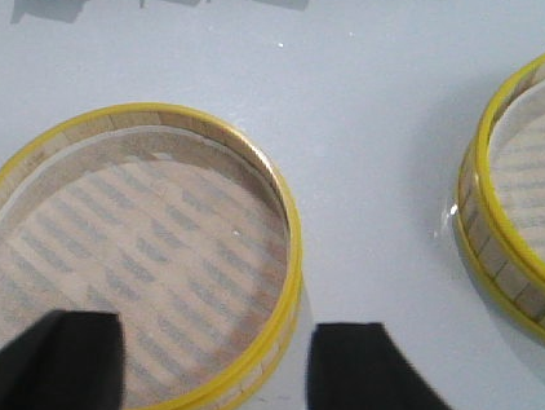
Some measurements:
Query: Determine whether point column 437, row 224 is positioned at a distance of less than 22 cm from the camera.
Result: No
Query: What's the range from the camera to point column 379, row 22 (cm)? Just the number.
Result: 55.4
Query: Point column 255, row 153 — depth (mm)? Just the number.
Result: 428
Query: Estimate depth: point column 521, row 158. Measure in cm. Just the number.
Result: 44.5
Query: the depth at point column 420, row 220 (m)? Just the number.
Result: 0.463
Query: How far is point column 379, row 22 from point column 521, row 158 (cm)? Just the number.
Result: 18.2
